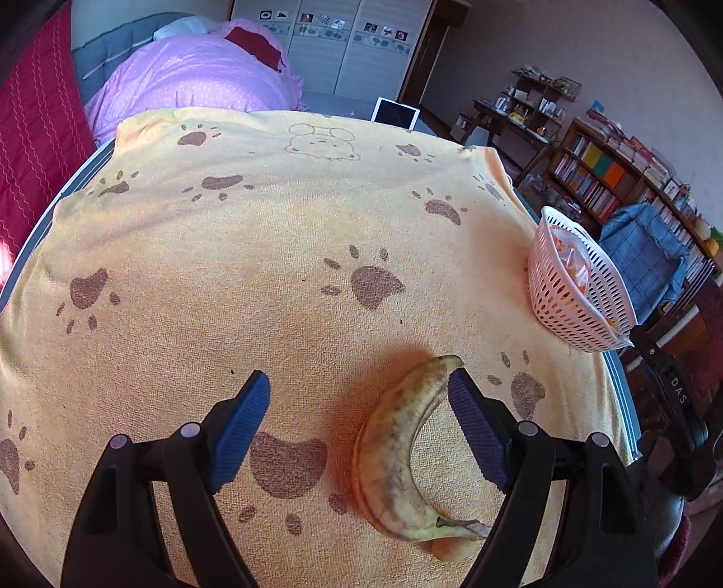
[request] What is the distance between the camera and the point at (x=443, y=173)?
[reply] 365 millimeters.
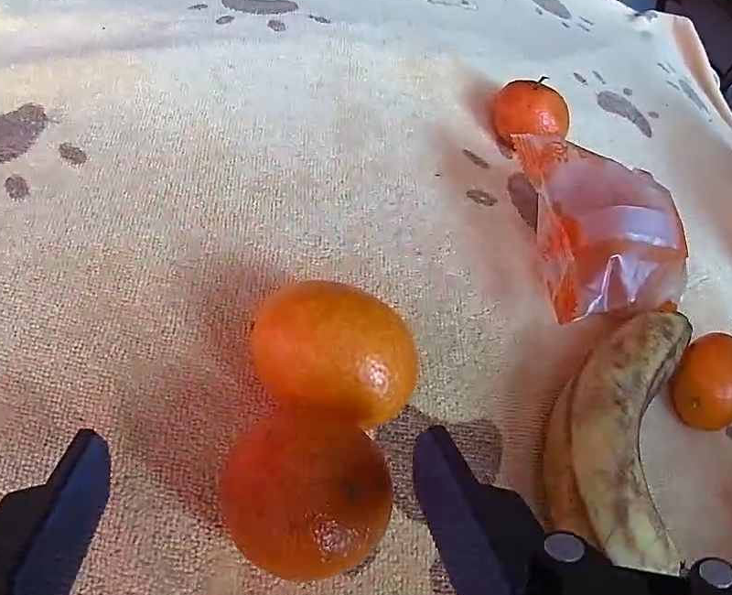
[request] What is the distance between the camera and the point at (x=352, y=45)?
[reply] 266 millimeters.
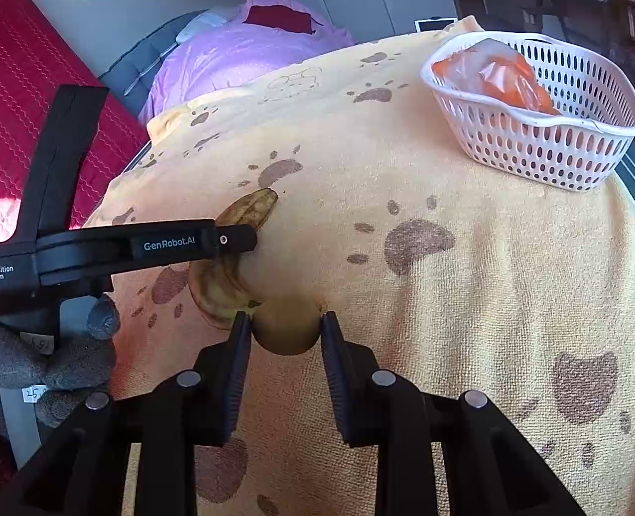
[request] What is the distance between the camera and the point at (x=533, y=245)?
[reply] 149 millimeters.
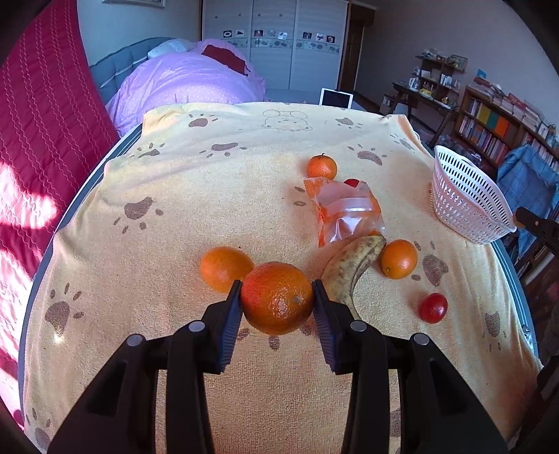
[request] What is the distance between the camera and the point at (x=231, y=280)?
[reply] 154 millimeters.
